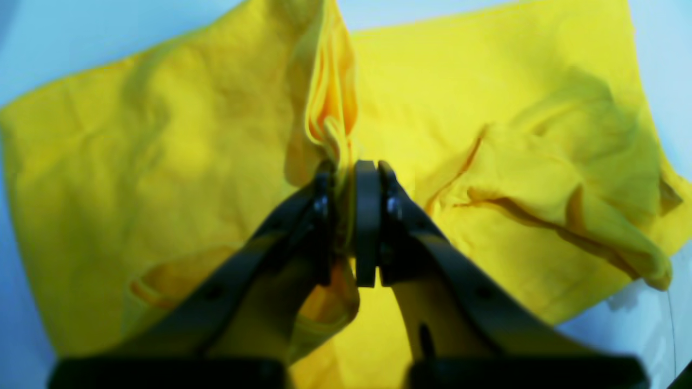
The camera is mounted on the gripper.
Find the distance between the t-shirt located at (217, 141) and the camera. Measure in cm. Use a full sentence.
The t-shirt located at (217, 141) is at a depth of 16.4 centimetres.
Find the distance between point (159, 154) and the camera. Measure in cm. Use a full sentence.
Point (159, 154) is at a depth of 16.1 centimetres.
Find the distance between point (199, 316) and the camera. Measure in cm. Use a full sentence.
Point (199, 316) is at a depth of 5.7 centimetres.
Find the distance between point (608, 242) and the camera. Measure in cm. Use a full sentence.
Point (608, 242) is at a depth of 20.6 centimetres.
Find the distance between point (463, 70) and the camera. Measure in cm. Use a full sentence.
Point (463, 70) is at a depth of 22.0 centimetres.
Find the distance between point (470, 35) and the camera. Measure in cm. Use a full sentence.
Point (470, 35) is at a depth of 22.5 centimetres.
